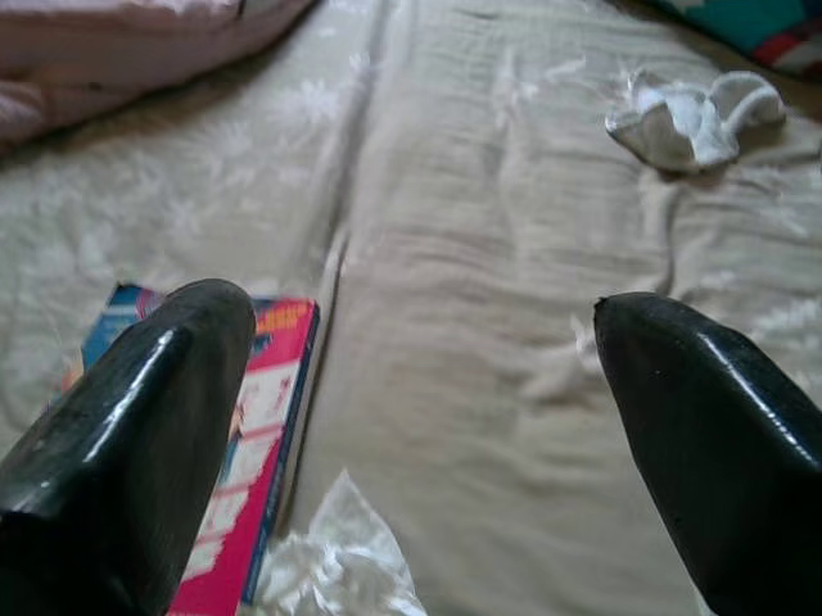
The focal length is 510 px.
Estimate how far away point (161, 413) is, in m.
0.06
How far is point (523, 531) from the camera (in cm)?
30.3
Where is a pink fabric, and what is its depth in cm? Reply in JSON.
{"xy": [78, 58], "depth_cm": 47.8}
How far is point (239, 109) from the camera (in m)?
0.54
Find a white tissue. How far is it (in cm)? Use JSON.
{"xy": [681, 127], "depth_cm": 51.6}
